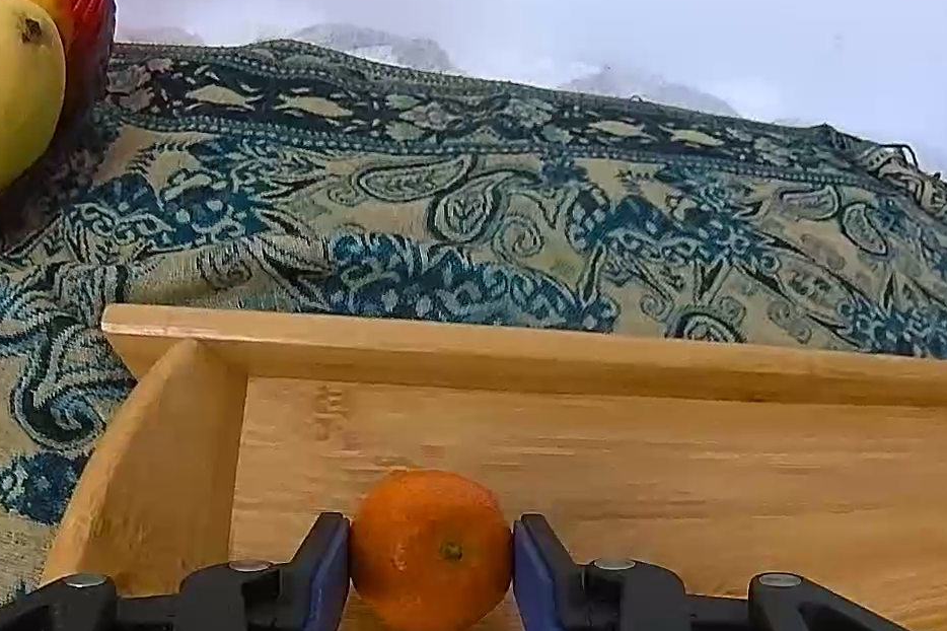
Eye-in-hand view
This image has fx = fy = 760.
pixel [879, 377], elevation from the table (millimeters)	22
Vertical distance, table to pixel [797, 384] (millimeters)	18
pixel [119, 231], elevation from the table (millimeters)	0
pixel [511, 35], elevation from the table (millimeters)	0
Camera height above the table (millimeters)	172
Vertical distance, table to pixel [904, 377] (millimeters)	23
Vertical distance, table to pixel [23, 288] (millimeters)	21
